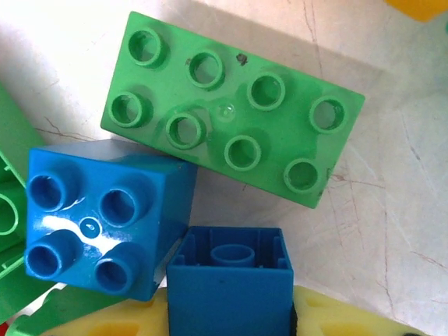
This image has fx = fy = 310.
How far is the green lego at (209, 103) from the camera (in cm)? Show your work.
Real size ≈ 6.1 cm
Edge pixels: (115, 69), (339, 152)
Apparent size = √((339 − 115)² + (152 − 69)²) = 239 px
Distance = focal length × real size ÷ apparent size = 310 × 6.1 ÷ 239 = 7.9 cm
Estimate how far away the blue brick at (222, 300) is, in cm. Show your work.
Real size ≈ 3.0 cm
Edge pixels: (168, 300), (292, 300)
Apparent size = 292 − 168 = 124 px
Distance = focal length × real size ÷ apparent size = 310 × 3.0 ÷ 124 = 7.5 cm
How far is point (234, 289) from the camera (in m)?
0.073
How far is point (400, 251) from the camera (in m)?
0.101
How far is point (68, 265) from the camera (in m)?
0.067
